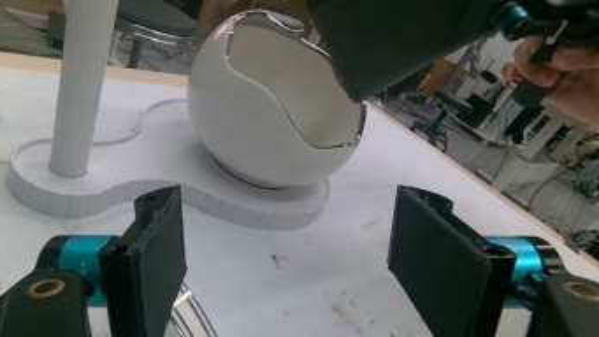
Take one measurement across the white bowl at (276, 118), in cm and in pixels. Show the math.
Actual size ≈ 12.1 cm
Edge pixels: (207, 39), (331, 171)
Apparent size = sqrt((331 - 207)^2 + (171 - 39)^2) = 181 px
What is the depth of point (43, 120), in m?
0.271
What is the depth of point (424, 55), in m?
0.239
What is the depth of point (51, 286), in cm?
6.7
